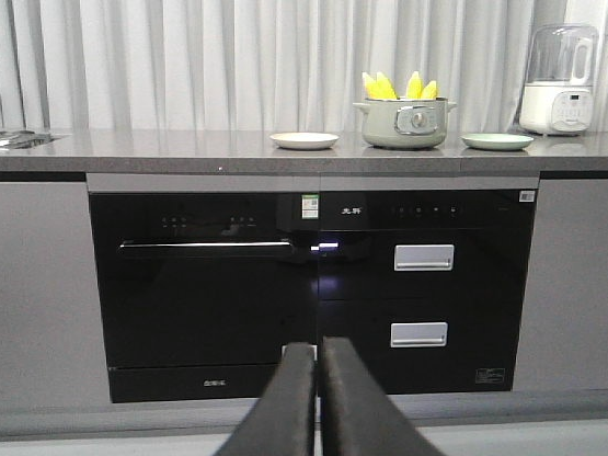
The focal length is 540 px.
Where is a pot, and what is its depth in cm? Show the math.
Location: (396, 123)
Endpoints: (363, 124), (446, 123)
Apparent span = sqrt((446 - 363)^2 + (124 - 123)^2) = 83 px
True span ≈ 23.0 cm
Distance from the camera = focal length * true span / apparent span = 540 * 23.0 / 83 = 149.6 cm
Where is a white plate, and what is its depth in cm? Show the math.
Location: (298, 139)
Endpoints: (274, 141), (335, 141)
Apparent span = 335 - 274 = 61 px
True span ≈ 17.1 cm
Distance from the camera = focal length * true span / apparent span = 540 * 17.1 / 61 = 151.4 cm
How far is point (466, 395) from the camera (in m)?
1.649
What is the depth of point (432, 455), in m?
0.074
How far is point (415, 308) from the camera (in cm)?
155.0
